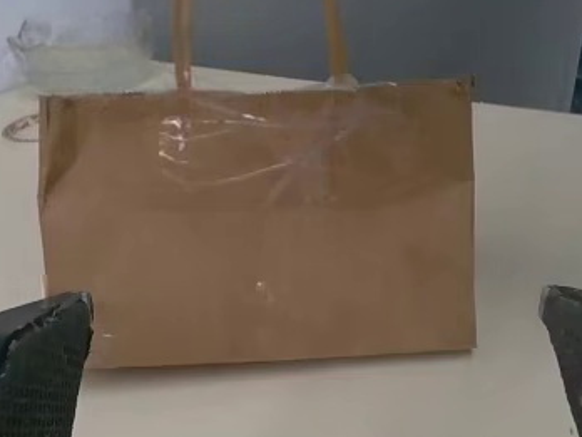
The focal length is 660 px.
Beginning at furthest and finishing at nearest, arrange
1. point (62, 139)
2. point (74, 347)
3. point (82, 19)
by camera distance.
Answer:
point (82, 19)
point (62, 139)
point (74, 347)

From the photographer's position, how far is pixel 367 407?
28.4 cm

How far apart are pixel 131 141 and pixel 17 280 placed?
0.490ft

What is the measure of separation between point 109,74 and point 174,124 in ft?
1.443

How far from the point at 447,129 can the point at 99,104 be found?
0.155m

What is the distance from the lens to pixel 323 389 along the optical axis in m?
0.295

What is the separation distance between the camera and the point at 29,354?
7.6 centimetres

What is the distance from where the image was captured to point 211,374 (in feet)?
1.011

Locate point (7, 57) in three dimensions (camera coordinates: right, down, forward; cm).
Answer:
(-32.3, -18.3, 74.3)

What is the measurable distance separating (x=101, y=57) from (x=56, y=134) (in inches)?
17.53

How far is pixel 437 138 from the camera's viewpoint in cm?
29.8

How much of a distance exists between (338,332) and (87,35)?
64.8cm

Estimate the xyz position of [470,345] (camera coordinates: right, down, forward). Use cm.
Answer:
(8.3, 5.9, 30.8)

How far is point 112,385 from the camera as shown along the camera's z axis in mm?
306

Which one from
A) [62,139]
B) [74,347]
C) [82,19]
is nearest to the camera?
[74,347]

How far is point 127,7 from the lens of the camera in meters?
0.863

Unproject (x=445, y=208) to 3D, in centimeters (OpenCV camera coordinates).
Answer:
(6.9, -0.4, 30.0)

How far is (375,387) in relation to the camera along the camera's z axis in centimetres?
29.4

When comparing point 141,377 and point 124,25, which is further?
point 124,25

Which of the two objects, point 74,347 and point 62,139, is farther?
point 62,139

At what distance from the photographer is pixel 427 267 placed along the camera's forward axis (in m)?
0.303

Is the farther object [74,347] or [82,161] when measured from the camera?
[82,161]

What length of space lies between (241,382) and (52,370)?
0.742ft
